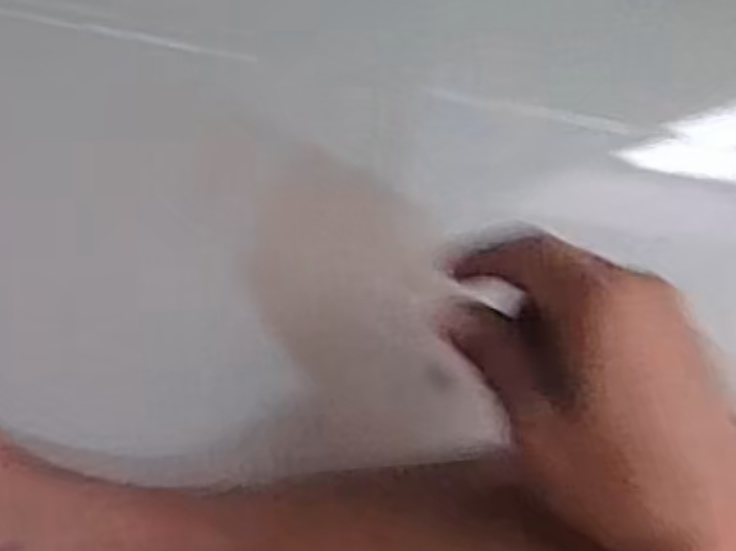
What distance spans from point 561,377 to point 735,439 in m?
0.062

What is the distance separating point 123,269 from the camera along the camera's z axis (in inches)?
21.01

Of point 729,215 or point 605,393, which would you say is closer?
point 605,393

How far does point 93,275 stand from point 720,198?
1.110 ft

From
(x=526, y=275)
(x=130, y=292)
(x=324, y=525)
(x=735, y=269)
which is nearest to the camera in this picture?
(x=526, y=275)

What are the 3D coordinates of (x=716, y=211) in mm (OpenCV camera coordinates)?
(195, -36, 605)

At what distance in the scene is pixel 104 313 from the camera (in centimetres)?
53.2

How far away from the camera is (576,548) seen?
1.279 ft

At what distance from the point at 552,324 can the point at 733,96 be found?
28.3 centimetres

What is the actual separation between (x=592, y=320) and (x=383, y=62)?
0.321 m

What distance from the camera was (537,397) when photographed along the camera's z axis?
39.7cm

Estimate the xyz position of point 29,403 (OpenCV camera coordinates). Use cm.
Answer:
(-15.8, 5.9, 52.8)

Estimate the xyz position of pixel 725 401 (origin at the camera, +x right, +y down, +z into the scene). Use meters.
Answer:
(0.124, 0.043, 0.379)

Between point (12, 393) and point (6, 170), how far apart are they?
0.350 feet

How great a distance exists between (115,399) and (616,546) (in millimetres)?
252

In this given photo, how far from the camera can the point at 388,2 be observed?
65.2 centimetres

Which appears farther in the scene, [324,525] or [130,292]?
[130,292]

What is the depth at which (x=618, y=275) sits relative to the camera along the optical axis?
0.394 m

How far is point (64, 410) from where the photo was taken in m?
0.528

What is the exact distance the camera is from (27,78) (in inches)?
20.99

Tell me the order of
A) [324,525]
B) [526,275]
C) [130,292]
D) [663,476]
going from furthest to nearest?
[130,292] > [324,525] > [526,275] > [663,476]

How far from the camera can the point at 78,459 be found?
52.1 cm
